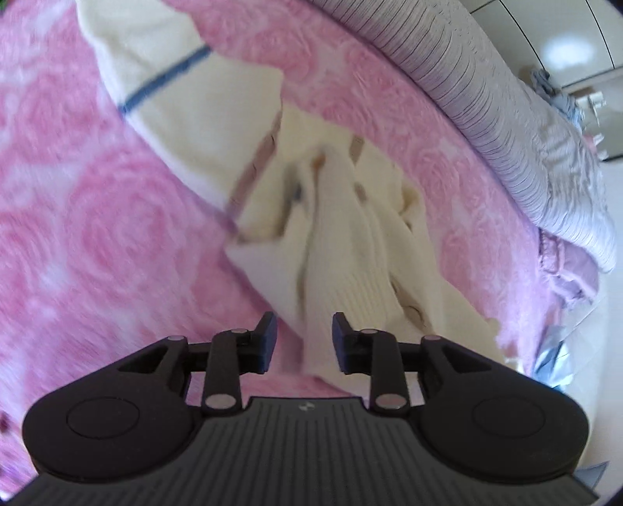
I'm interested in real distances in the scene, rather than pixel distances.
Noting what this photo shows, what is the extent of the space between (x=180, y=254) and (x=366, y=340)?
170 millimetres

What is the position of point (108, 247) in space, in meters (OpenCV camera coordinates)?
(-0.149, -0.001, 0.184)

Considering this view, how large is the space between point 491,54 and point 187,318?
921 mm

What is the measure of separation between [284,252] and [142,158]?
14.6cm

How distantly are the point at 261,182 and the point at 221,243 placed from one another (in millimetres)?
67

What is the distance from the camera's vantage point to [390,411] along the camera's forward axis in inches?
2.28

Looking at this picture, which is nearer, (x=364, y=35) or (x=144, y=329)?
(x=144, y=329)

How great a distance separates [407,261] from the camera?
9.24 inches

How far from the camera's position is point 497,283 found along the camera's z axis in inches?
20.39

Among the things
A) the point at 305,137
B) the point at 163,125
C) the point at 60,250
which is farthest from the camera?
the point at 305,137

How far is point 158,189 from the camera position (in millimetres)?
214

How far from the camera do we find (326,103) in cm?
32.7

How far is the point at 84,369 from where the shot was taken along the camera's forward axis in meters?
0.155

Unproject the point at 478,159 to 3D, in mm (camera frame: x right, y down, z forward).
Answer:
(381, -200, 535)

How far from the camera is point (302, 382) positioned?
0.825 feet

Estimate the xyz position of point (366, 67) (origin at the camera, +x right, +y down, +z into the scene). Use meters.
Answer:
(0.095, -0.283, 0.379)

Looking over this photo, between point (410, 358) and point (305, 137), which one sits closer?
point (410, 358)

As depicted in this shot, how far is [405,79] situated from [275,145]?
1.063ft

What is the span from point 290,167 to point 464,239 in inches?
13.81

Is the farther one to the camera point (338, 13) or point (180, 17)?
point (338, 13)

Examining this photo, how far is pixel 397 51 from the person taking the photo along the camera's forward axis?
38.5cm

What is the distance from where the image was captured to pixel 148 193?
20.9cm

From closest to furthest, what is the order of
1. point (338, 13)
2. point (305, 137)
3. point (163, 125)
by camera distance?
point (163, 125), point (305, 137), point (338, 13)
